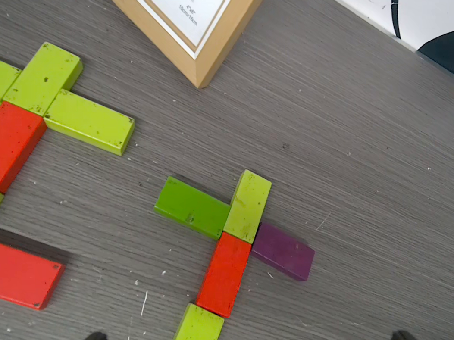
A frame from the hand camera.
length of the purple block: 5.9 centimeters.
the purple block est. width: 3.0 centimeters.
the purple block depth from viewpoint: 26.2 centimeters.
